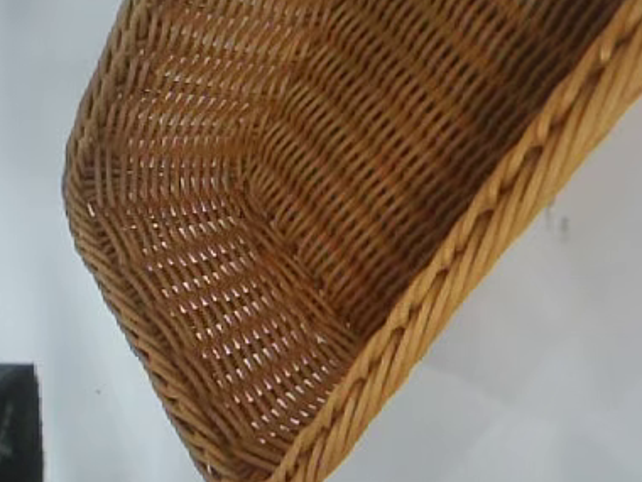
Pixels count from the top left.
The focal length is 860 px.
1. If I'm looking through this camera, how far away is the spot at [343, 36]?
Roughly 14.0 inches from the viewpoint.
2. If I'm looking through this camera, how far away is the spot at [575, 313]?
Roughly 11.7 inches from the viewpoint.
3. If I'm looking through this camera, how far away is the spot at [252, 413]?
Roughly 12.6 inches from the viewpoint.
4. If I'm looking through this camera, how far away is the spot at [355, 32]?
Roughly 13.9 inches from the viewpoint.
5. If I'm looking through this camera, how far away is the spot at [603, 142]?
Roughly 11.2 inches from the viewpoint.
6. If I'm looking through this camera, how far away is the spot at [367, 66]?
Roughly 13.8 inches from the viewpoint.
